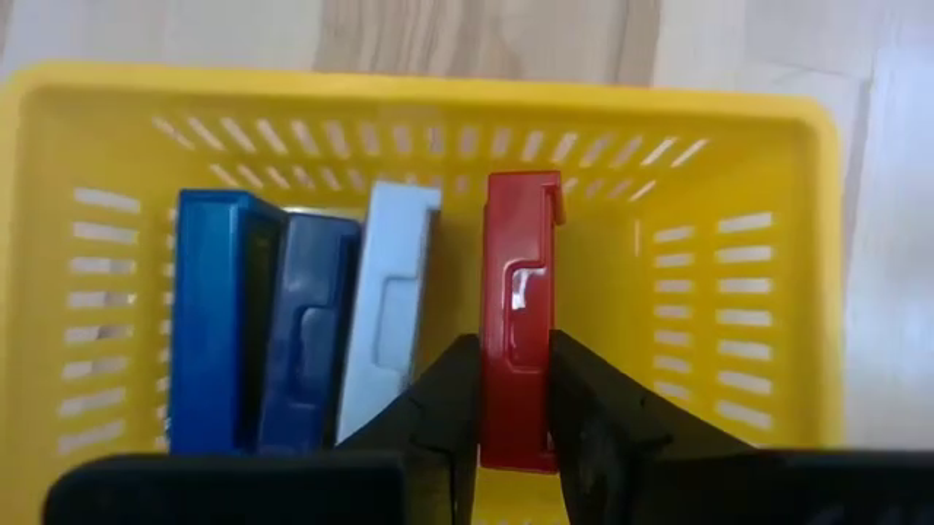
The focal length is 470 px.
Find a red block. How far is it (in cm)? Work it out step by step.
Position in the image: (518, 248)
Opposite edges: (516, 469), (522, 172)
Size in the image = sqrt((522 - 516)^2 + (469 - 172)^2) = 297 px
Physical size: about 6.2 cm
Depth = focal length * physical size / size in the image = 470 * 6.2 / 297 = 9.8 cm
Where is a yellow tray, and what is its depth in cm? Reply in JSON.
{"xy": [730, 174], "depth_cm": 10.6}
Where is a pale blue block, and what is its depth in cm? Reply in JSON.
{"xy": [391, 292], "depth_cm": 10.5}
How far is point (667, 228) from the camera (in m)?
0.131
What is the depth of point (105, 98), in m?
0.086
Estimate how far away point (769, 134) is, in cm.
9.1
